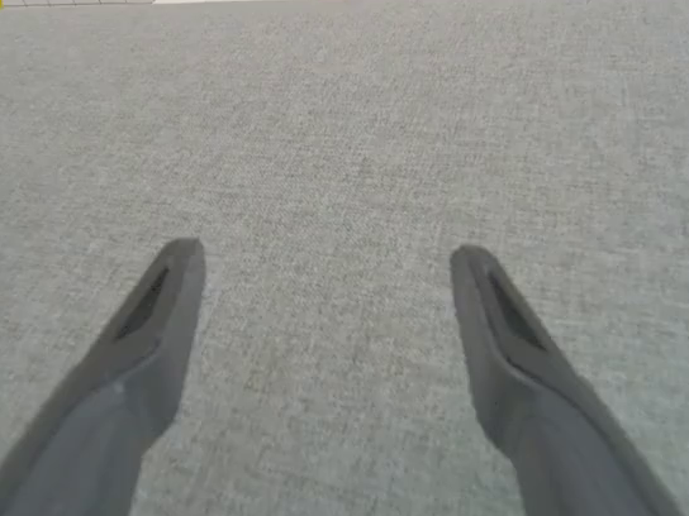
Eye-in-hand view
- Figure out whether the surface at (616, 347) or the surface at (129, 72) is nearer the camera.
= surface at (616, 347)
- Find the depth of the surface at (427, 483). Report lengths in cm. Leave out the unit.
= 10.9
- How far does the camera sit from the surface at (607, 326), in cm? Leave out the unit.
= 12.6
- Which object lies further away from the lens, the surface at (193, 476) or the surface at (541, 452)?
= surface at (193, 476)
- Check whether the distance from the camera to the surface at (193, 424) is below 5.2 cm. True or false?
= false
